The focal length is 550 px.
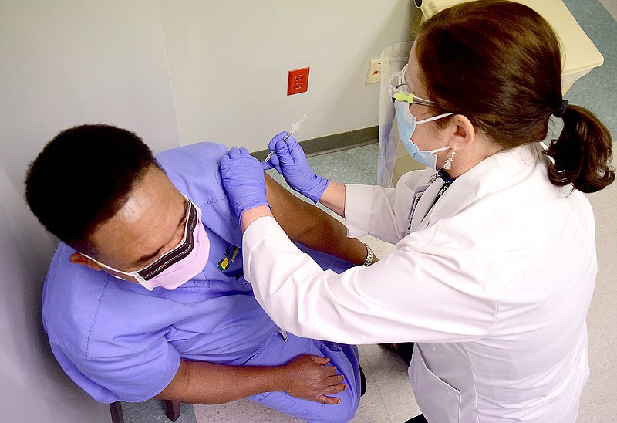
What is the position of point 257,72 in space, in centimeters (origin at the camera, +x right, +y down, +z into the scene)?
(-17, -47, 186)

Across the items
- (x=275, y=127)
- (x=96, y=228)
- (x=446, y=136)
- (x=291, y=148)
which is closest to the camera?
(x=96, y=228)

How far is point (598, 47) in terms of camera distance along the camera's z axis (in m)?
2.54

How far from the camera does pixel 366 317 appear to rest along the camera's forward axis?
103 cm

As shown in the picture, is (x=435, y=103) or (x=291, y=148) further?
(x=291, y=148)

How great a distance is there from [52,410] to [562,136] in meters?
1.17

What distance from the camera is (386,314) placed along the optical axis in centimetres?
101

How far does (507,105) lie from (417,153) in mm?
266

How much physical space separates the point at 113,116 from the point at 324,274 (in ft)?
2.25

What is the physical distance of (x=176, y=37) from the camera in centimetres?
164

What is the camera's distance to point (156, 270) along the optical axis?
40.8 inches

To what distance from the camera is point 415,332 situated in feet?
3.36

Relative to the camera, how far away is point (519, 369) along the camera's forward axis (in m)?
1.14

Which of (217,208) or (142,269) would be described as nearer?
(142,269)

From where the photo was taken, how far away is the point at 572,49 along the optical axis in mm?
1714

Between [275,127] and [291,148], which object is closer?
[291,148]

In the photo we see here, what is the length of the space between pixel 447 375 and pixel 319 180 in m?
0.59

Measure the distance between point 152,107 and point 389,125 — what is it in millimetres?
603

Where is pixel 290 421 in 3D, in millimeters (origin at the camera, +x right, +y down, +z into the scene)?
(-59, 683, 1776)

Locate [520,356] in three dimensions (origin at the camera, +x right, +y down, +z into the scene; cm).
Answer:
(43, 29, 111)

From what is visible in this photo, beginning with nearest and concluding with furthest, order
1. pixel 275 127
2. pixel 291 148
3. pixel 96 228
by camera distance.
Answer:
pixel 96 228
pixel 291 148
pixel 275 127

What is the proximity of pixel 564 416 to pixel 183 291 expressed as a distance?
97cm

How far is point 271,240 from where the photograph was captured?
3.67 feet
